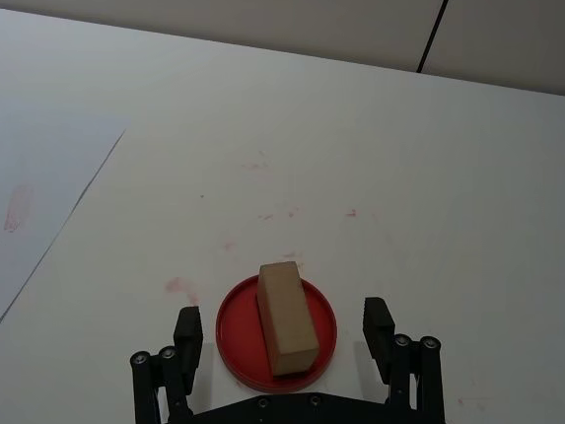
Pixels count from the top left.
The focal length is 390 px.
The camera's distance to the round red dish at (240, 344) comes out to 21.1 centimetres.
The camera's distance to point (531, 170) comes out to 34.1 centimetres.
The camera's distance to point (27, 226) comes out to 25.7 centimetres.
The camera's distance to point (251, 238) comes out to 27.0 centimetres.
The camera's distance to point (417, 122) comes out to 36.2 centimetres.
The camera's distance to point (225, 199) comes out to 28.7 centimetres.
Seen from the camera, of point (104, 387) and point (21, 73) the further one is point (21, 73).
